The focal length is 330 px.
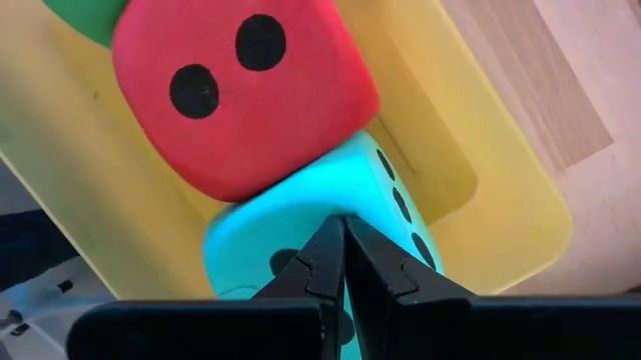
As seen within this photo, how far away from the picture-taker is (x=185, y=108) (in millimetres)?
104

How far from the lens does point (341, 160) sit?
0.345 ft

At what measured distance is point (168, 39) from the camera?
0.099 m

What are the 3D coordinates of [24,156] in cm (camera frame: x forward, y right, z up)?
(15.6, -14.3, 1.1)

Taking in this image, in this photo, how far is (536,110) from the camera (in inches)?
6.64

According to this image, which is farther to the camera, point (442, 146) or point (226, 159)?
point (442, 146)

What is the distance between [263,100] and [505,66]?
0.437 ft

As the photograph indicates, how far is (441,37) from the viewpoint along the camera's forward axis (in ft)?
0.542

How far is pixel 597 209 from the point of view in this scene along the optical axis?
0.581ft

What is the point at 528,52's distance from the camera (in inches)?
6.39

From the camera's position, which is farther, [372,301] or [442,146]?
[442,146]

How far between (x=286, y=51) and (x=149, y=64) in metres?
0.043

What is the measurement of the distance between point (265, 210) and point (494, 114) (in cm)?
13.4

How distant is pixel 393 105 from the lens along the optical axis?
174 mm

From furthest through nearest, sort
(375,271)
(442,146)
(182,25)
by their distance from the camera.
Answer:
1. (442,146)
2. (182,25)
3. (375,271)

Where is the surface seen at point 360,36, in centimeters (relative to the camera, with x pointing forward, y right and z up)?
(16.6, 2.1, 7.3)

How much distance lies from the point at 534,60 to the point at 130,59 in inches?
7.08

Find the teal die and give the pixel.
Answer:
[310,225]
